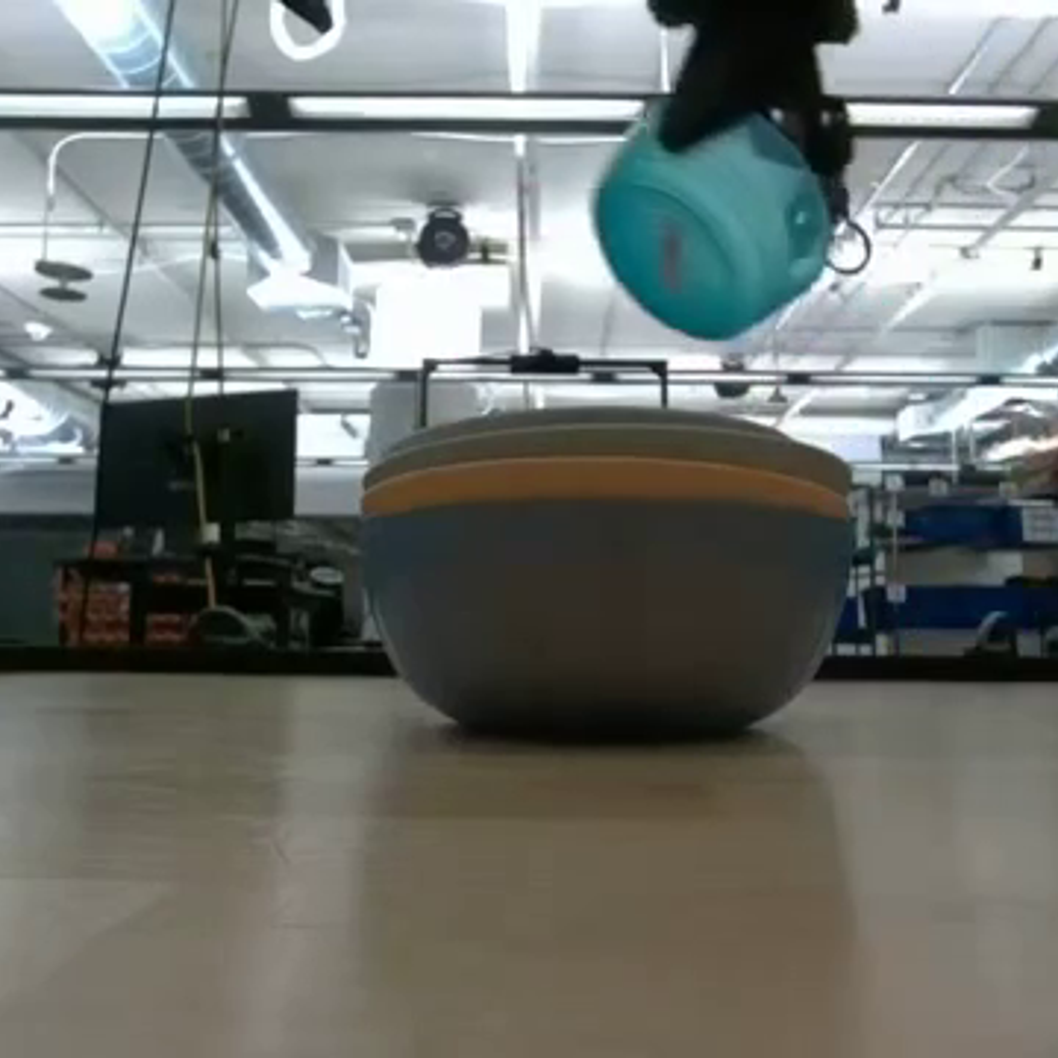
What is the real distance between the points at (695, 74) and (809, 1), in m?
0.062
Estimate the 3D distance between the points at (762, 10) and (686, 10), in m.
0.090
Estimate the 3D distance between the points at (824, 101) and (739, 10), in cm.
7.7
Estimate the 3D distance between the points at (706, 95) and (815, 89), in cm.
5.9
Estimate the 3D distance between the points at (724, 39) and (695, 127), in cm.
4.0
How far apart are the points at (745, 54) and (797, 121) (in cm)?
9.1
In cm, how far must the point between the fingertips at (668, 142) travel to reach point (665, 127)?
0.6
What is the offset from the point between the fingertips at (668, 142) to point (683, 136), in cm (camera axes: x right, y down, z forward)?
0.6, 0.0, -0.6
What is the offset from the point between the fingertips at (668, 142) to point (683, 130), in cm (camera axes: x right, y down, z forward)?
0.5, -0.2, -0.7
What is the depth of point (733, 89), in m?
0.412
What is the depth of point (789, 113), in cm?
47.9
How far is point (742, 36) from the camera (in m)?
0.413
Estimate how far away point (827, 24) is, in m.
0.437
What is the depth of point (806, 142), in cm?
49.8
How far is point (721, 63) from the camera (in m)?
0.411
